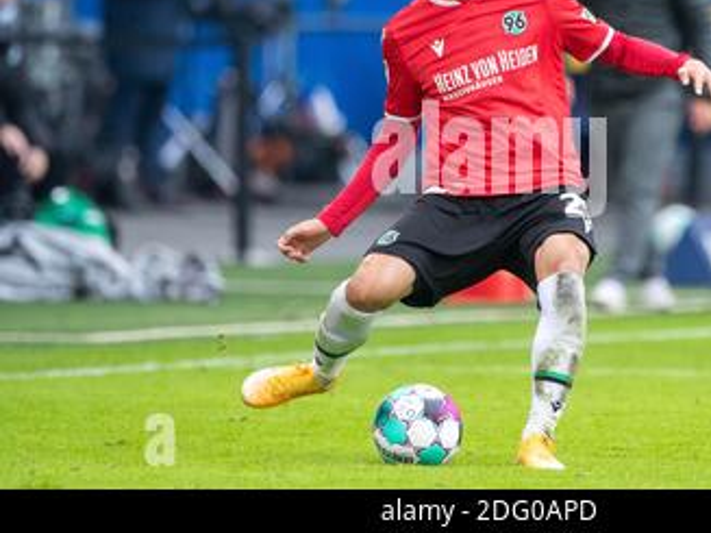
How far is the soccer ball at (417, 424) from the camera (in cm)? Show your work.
Edge pixels: (372, 424), (462, 424)
Real span ≈ 30.5 cm
Apparent span = 462 − 372 = 90 px
Focal length ≈ 2950 px
Depth = focal length × real span / apparent span = 2950 × 30.5 / 90 = 999.7 cm
